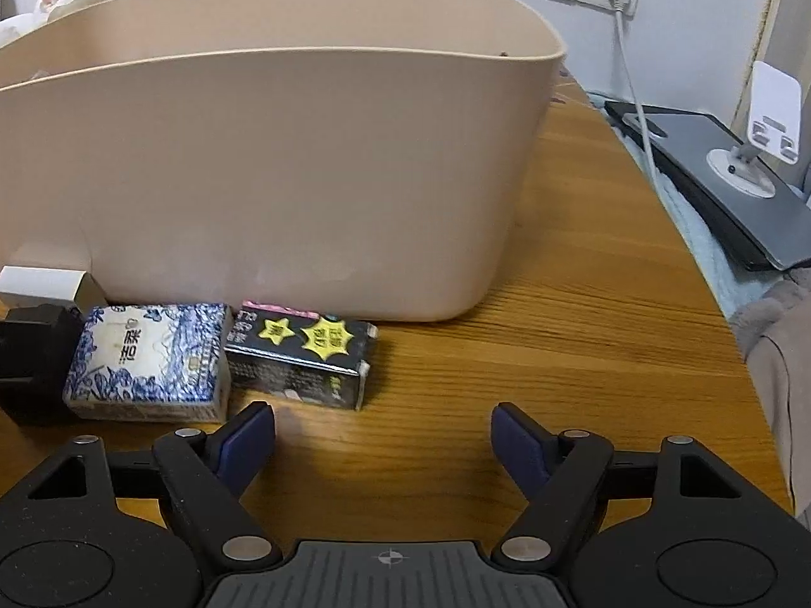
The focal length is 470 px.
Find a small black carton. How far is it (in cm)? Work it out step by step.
Position in the image: (285, 353)
Edges: (226, 340), (369, 368)
Size in the image = √((369 - 226)² + (368 - 340)²) = 146 px
Real size ≈ 5.2 cm
Depth = focal length × real size / size in the image = 470 × 5.2 / 146 = 16.7 cm
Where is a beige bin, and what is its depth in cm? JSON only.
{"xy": [309, 142], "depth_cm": 12.5}
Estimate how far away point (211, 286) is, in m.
0.17
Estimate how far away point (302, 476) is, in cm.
15.1
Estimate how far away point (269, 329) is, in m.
0.17
